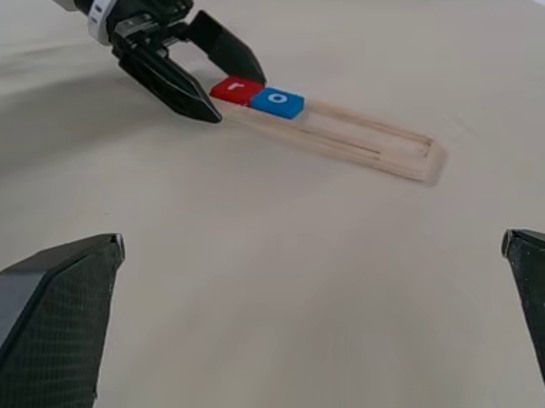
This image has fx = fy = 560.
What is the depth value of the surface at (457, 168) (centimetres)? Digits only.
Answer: 35.6
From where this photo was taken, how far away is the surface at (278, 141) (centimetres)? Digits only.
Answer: 36.6
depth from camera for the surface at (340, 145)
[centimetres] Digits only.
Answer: 36.9
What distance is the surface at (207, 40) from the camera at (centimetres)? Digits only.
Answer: 41.3
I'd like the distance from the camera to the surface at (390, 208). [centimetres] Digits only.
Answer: 30.9
